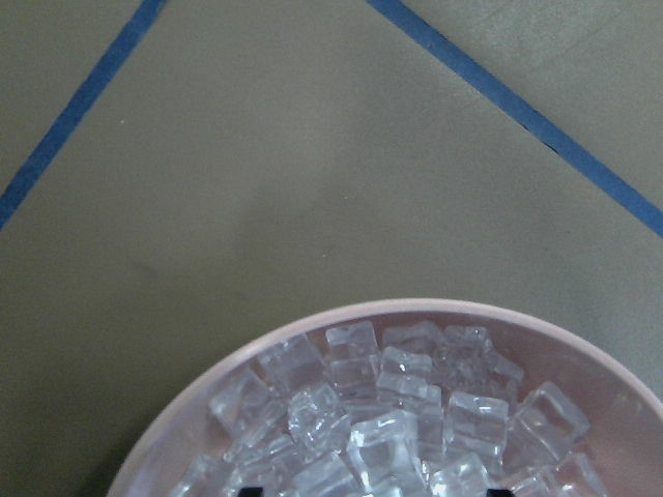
**Would the ice at column 318, row 419 make it through a 4.1 cm-wide passage? True or false?**
true

